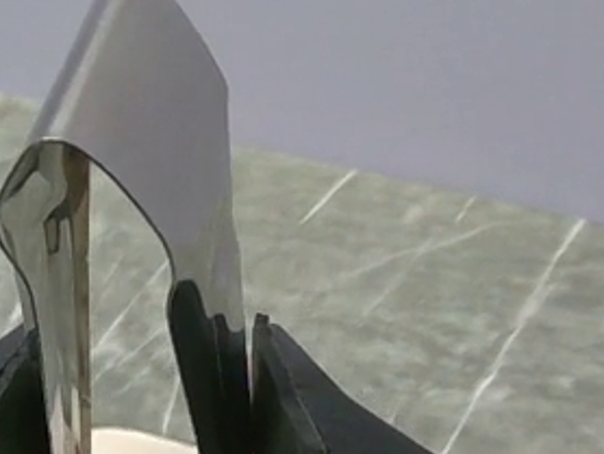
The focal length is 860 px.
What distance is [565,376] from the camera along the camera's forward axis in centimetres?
49.6

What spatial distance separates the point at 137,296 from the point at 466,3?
259 mm

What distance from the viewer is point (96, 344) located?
491 millimetres

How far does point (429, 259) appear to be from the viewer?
550mm

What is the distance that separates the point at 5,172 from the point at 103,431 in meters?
0.25

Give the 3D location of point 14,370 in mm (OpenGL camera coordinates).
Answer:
(-40, -20, -114)

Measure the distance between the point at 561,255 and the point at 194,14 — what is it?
28.2 cm

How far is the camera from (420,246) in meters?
0.56

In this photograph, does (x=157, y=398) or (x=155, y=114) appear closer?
(x=155, y=114)

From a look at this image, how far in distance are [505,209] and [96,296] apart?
0.895 ft

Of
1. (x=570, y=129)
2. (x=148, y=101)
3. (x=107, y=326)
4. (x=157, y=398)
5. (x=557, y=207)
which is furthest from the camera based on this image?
(x=557, y=207)

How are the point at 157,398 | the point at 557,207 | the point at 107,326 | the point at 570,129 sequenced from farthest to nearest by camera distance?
the point at 557,207, the point at 570,129, the point at 107,326, the point at 157,398

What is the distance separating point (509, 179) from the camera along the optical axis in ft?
1.92

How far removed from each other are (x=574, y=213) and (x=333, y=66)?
185mm

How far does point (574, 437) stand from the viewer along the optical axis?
1.540ft

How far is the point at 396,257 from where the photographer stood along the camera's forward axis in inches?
21.68

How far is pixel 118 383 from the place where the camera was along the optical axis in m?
0.47

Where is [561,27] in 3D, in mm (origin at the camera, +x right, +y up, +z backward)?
(144, 112, -506)

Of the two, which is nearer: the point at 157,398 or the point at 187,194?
the point at 187,194

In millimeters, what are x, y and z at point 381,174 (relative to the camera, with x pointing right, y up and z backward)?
(53, 36, -603)

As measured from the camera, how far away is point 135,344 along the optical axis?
493 mm

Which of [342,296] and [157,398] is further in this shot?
[342,296]

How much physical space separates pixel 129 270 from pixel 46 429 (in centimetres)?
40.4
